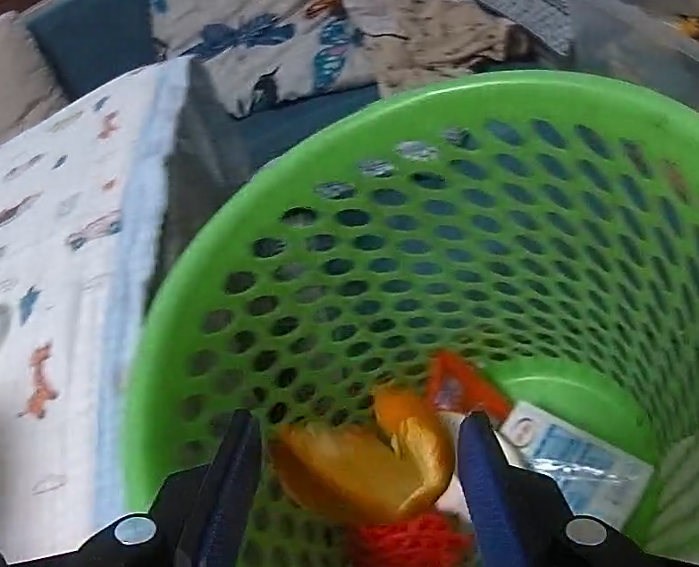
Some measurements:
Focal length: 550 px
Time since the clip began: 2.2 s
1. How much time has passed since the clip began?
2.2 seconds
2. The surface at (504,350) or the white packet at (576,456): which one is nearer the camera?
The white packet at (576,456)
3. How far does the surface at (393,274) lie from the point of view of this shot (m)?
0.327 metres
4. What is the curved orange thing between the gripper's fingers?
A piece of fruit peel
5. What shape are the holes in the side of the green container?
Oval
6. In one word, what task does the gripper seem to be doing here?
Cleaning
7. Can you measure the surface at (95,488) to the white packet at (576,456) (m)?
0.276 metres
